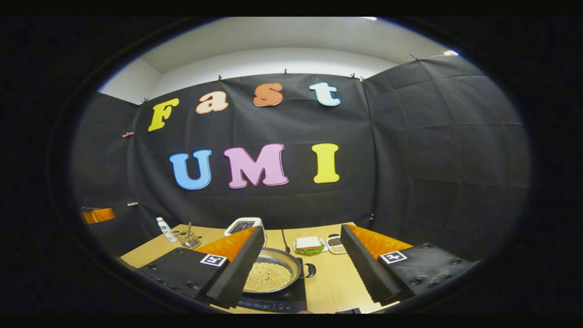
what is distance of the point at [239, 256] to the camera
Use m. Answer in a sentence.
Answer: The estimated depth of the point at [239, 256] from the camera is 0.075 meters.
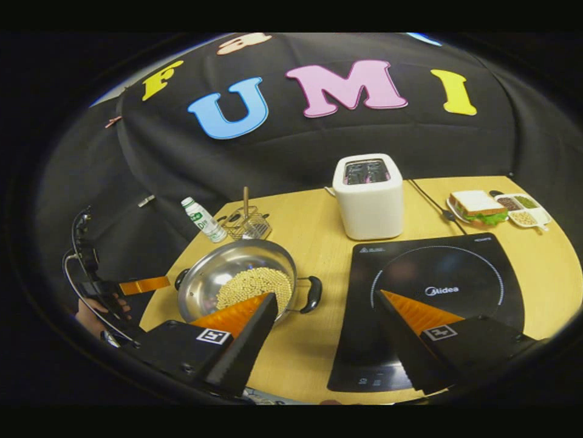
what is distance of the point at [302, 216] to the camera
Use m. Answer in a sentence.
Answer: The estimated depth of the point at [302, 216] from the camera is 0.534 meters.
